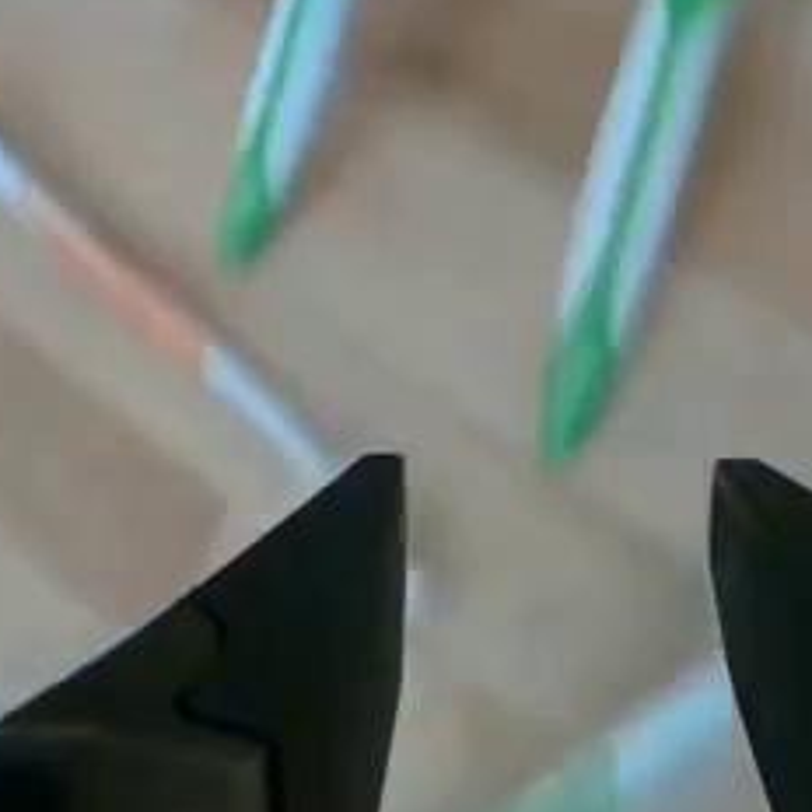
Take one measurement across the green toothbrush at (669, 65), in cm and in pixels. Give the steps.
Real span ≈ 1.4 cm
Opposite edges: (624, 52), (712, 78)
Span in pixels = √((712 - 624)² + (78 - 52)²) = 92 px
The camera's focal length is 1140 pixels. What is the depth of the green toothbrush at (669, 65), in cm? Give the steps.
Distance = focal length × real span / span in pixels = 1140 × 1.4 / 92 = 17.3 cm
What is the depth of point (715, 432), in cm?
18.3
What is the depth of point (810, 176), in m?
0.174
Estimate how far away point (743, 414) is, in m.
0.181
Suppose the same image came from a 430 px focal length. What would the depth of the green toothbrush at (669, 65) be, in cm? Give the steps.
Distance = focal length × real span / span in pixels = 430 × 1.4 / 92 = 6.5 cm
